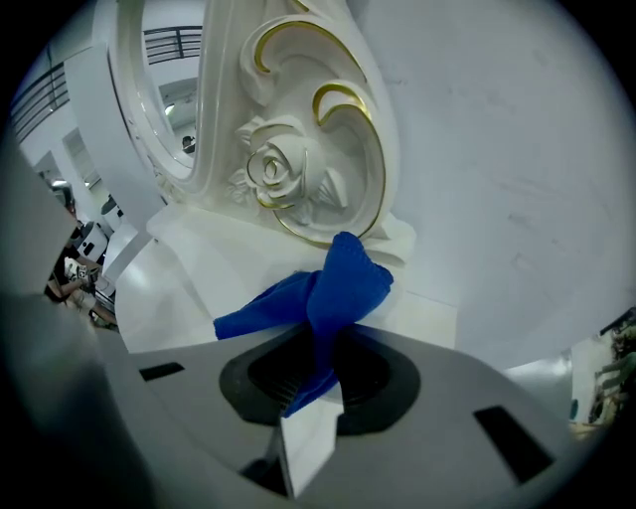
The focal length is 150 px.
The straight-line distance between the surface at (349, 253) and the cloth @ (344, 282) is 23 mm.
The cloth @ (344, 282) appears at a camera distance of 104 mm.
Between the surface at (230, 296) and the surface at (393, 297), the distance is 186 mm.
